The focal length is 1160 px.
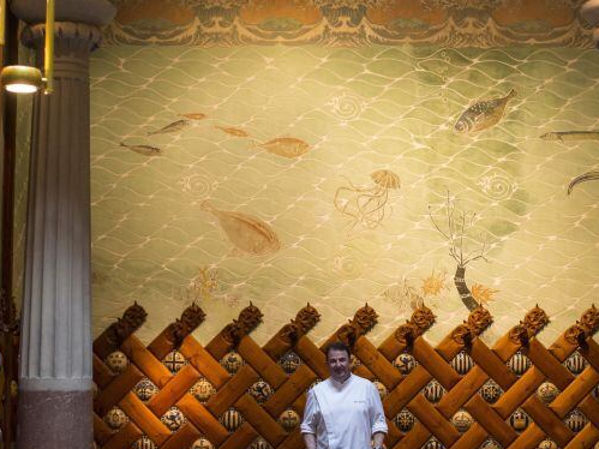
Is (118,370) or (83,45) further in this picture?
(118,370)

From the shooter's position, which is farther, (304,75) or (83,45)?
(304,75)

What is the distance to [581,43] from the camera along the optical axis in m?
8.36

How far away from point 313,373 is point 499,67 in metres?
2.59

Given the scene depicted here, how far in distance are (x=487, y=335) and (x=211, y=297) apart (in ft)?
6.50

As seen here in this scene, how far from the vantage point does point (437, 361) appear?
26.6ft

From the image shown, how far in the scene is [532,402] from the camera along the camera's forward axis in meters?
8.04

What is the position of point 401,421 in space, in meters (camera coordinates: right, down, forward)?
(0.72, 1.39, 8.07)

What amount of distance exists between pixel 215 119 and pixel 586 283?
2.91 m

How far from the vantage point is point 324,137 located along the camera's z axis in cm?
836

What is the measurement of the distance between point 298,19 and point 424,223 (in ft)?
5.76

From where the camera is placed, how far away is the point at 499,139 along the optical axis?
831cm

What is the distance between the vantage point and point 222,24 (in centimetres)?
849

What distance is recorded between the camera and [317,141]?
8.36m

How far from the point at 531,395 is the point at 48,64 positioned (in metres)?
4.49

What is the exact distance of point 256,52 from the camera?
27.8ft

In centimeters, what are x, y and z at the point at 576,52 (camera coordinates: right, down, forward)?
(202, -125, 836)

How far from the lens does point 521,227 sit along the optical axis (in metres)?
8.23

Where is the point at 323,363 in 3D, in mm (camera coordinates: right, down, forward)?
(169, 980, 8153)

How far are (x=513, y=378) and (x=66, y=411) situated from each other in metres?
3.17
